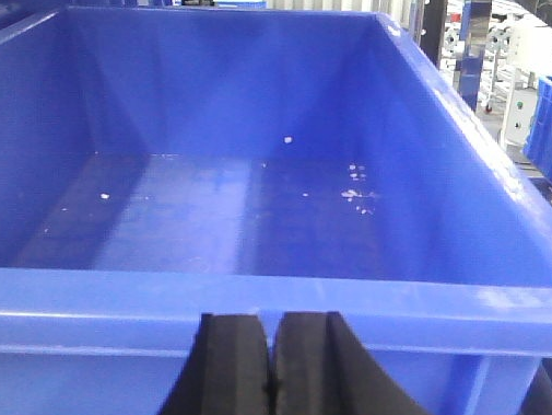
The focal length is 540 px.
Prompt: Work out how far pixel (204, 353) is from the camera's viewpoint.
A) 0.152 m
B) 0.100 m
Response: B)

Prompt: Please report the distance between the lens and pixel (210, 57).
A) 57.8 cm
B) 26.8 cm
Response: A)

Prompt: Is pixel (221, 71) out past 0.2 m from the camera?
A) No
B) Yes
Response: B)

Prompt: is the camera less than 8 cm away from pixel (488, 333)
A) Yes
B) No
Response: B)

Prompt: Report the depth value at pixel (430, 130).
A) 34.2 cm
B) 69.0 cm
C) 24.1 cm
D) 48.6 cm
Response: A)

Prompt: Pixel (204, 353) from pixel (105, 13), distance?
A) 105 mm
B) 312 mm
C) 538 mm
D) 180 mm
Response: C)

